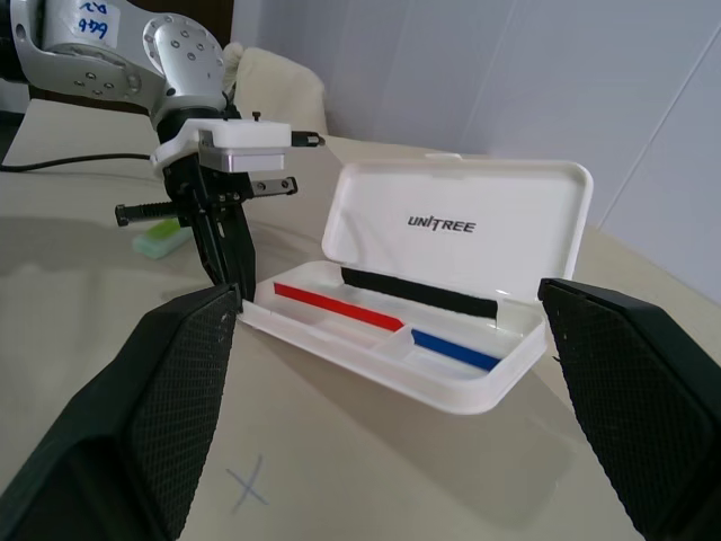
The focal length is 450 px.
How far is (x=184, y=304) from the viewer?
0.080m

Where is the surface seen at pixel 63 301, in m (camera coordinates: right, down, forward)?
(-0.198, 0.023, 0.301)

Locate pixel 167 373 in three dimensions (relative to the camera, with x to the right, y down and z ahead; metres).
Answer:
(-0.028, 0.016, 0.065)

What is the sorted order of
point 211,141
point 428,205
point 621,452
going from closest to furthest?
point 621,452 < point 211,141 < point 428,205

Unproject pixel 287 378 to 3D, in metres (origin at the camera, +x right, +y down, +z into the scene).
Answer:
(-0.043, 0.071, 0.287)

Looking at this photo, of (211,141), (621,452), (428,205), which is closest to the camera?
(621,452)

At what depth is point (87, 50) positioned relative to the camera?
0.271 meters

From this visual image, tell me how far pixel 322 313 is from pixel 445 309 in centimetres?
9.0

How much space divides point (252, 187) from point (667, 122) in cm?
70.1

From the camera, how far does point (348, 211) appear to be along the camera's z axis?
0.404m

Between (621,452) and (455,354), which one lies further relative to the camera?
(455,354)

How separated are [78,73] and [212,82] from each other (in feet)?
0.270

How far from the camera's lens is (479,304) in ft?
1.027

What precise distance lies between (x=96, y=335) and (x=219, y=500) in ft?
0.465

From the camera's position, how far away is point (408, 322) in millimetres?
298

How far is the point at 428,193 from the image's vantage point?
35.6 cm

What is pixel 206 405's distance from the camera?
80 millimetres

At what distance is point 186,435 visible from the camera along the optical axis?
0.070 m

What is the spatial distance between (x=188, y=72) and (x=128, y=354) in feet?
0.947

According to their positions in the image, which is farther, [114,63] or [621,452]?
[114,63]

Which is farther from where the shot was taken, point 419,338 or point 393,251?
point 393,251

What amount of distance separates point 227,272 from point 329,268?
11.3 cm

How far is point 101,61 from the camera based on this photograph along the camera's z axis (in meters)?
0.277
